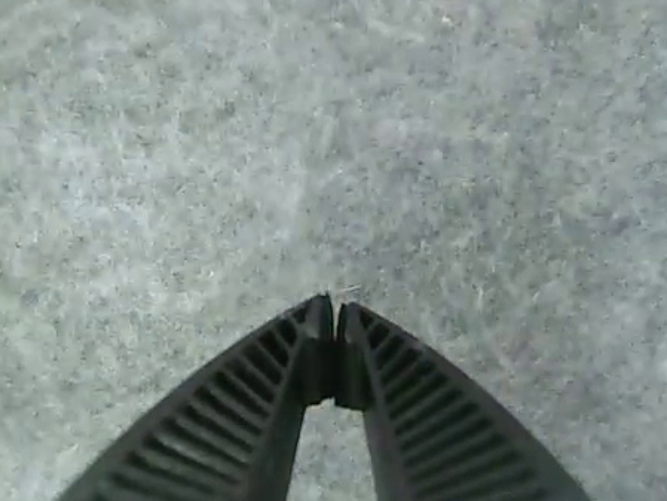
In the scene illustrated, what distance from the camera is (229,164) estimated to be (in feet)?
0.577

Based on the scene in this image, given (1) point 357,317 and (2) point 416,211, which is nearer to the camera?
(1) point 357,317

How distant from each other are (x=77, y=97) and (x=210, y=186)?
0.143ft

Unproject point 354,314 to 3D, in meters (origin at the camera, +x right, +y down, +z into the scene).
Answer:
(0.004, 0.012, 0.129)

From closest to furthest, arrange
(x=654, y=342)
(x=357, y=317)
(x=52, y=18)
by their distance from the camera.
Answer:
(x=357, y=317) → (x=654, y=342) → (x=52, y=18)

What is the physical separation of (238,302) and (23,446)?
0.061 meters

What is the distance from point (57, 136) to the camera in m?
0.181

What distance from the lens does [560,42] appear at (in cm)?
17.1

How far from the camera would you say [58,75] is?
0.182m

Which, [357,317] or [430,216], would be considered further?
[430,216]

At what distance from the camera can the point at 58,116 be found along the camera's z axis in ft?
0.594

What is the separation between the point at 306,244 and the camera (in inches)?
6.71

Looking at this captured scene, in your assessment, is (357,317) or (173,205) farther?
(173,205)

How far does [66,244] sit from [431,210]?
0.094 metres

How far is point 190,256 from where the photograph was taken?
0.174 metres

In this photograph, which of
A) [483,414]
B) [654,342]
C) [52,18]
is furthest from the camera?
[52,18]

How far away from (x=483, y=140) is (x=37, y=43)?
0.400ft

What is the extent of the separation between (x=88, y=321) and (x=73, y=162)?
0.137 feet

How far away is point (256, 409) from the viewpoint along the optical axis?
103 millimetres

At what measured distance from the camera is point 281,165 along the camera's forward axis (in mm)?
174

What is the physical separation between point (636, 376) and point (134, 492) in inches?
4.72

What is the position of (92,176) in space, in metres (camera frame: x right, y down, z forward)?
(-0.063, -0.020, 0.179)

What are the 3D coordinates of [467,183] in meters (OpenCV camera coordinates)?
(0.034, -0.017, 0.168)
